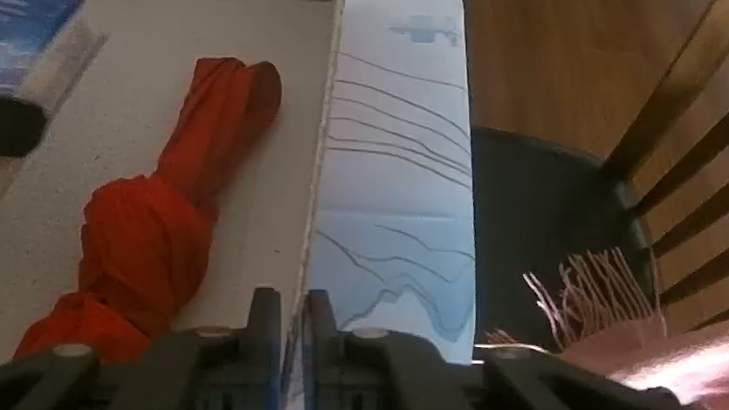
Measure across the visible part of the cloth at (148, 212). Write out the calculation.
Physical span ≈ 4.6 cm
Opposite edges: (98, 188), (211, 243)
Span in the image = √((211 − 98)² + (243 − 188)²) = 126 px
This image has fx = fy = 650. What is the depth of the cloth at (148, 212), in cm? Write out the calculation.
Distance = focal length × physical span ÷ span in the image = 650 × 4.6 ÷ 126 = 23.7 cm
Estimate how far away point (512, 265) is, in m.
0.599
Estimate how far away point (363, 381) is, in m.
0.092
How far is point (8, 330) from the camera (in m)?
0.239
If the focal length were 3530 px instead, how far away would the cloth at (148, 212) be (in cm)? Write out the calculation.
Distance = focal length × physical span ÷ span in the image = 3530 × 4.6 ÷ 126 = 128.9 cm
